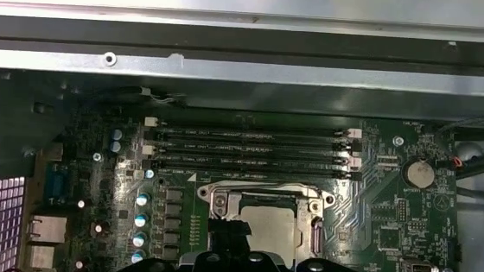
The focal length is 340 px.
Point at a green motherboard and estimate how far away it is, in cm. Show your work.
Position in the image: (142, 177)
Edge pixels: (42, 200), (455, 208)
Size in pixels = sqrt((455 - 42)^2 + (208 - 200)^2) = 413 px
True size ≈ 31.1 cm
Depth = focal length * true size / size in pixels = 340 * 31.1 / 413 = 25.6 cm
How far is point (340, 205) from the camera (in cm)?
25.8
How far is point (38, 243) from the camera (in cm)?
23.1
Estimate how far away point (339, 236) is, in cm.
25.6
